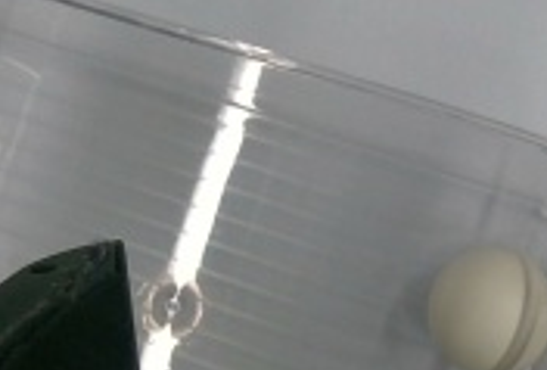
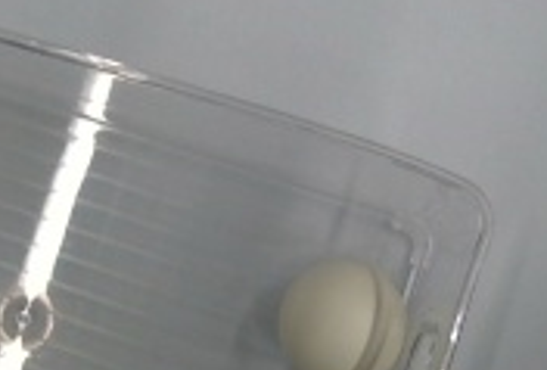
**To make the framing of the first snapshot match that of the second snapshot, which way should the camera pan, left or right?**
Right

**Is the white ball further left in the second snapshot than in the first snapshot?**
Yes

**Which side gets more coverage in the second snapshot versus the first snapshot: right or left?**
Right

